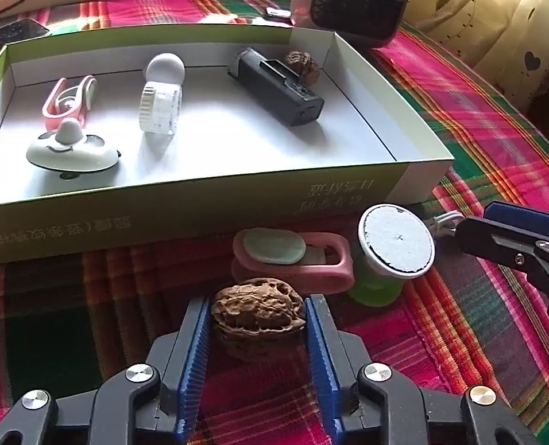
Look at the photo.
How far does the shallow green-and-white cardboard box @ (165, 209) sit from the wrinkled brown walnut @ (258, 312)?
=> 5.1 centimetres.
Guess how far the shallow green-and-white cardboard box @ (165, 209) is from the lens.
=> 12.4 centimetres.
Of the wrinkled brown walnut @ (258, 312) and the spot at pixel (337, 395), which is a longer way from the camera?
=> The wrinkled brown walnut @ (258, 312).
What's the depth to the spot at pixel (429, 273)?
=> 16.6 centimetres.
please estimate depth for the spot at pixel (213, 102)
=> 20.7 centimetres.
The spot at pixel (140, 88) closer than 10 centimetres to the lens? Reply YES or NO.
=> NO.
